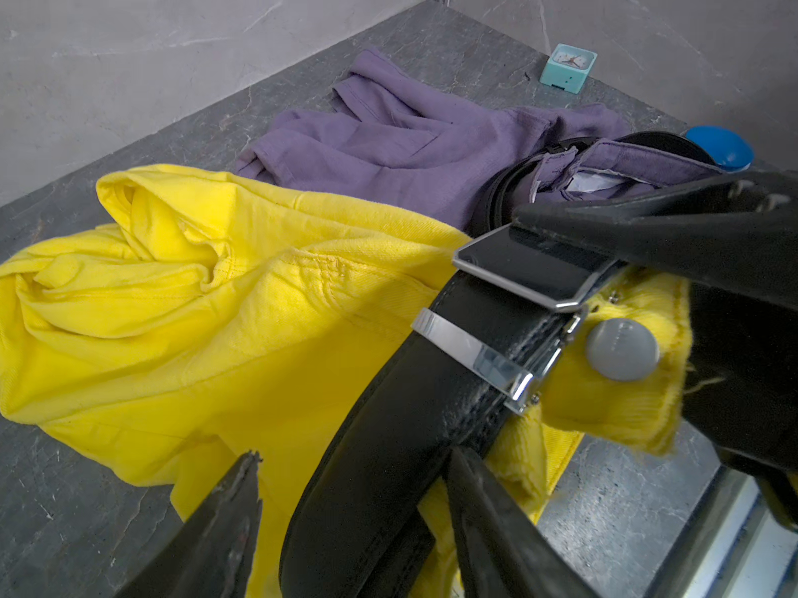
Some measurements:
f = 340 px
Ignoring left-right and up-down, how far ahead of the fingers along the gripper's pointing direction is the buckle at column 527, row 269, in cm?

2.9 cm forward.

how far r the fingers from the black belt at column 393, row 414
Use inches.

It measures 0.8 in.

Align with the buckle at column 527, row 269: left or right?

From what I can see, right.

